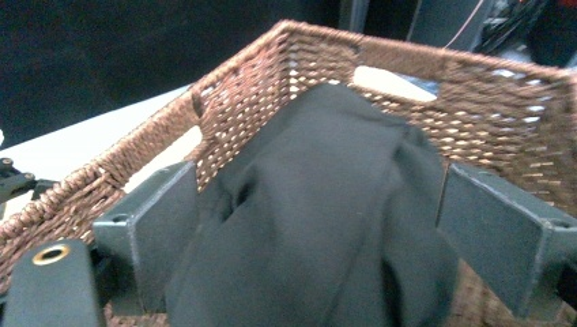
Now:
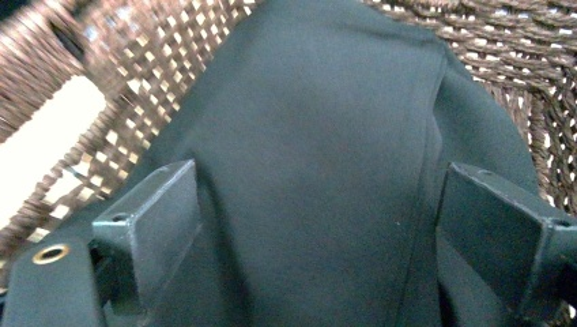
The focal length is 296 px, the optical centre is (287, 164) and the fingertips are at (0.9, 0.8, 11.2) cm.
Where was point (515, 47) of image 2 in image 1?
[478, 135]
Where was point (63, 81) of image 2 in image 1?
[189, 126]
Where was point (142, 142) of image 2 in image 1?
[213, 170]
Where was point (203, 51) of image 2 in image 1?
[260, 119]
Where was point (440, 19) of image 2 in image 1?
[422, 113]
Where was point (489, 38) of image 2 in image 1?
[459, 128]
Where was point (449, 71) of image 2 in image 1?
[404, 141]
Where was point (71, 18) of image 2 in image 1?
[200, 94]
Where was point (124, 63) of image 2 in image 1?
[217, 121]
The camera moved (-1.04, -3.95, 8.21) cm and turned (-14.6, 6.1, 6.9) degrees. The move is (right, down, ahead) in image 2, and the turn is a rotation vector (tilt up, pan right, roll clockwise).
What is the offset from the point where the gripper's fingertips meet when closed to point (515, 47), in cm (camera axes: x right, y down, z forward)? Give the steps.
Same point in image 1: (478, 135)
Lens distortion: small
With the camera's turn undone = (478, 135) rotated by (14.6, -6.1, -6.9) degrees = (438, 38)
Parallax in x = 438 - 515 = -77 px
Pixels from centre = 438 - 287 = 151 px
Depth = (focal length * move right - pixels from centre * move ahead) / parallax = (296 * (-1.04) - 151 * 8.21) / (-77) = (-307.84 - 1239.71) / (-77) = -1547.55 / (-77) = 20.1 cm
Right of the camera = (x - centre x) * depth / focal length = (515 - 287) * 20.1 / 296 = 15.5 cm
Down from the camera = (y - centre y) * depth / focal length = (47 - 164) * 20.1 / 296 = -7.9 cm
Offset = (right, down, depth) - fingertips = (15.5, -7.9, 20.1) - (0.9, 0.8, 11.2) = (14.6, -8.7, 8.9) cm
If I closed now, would that point be between the fingertips? no
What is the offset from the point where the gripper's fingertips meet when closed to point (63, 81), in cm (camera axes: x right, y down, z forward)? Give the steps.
Same point in image 1: (189, 126)
Lens distortion: small
With the camera's turn undone = (189, 126) rotated by (14.6, -6.1, -6.9) degrees = (135, 57)
Parallax in x = 135 - 63 = 72 px
Pixels from centre = 135 - 287 = -152 px
Depth = (focal length * move right - pixels from centre * move ahead) / parallax = (296 * (-1.04) - (-152) * 8.21) / 72 = (-307.84 - (-1247.92)) / 72 = 940.08 / 72 = 13.1 cm
Right of the camera = (x - centre x) * depth / focal length = (63 - 287) * 13.1 / 296 = -9.9 cm
Down from the camera = (y - centre y) * depth / focal length = (81 - 164) * 13.1 / 296 = -3.7 cm
Offset = (right, down, depth) - fingertips = (-9.9, -3.7, 13.1) - (0.9, 0.8, 11.2) = (-10.8, -4.5, 1.9) cm
If I closed now, would that point be between the fingertips? no
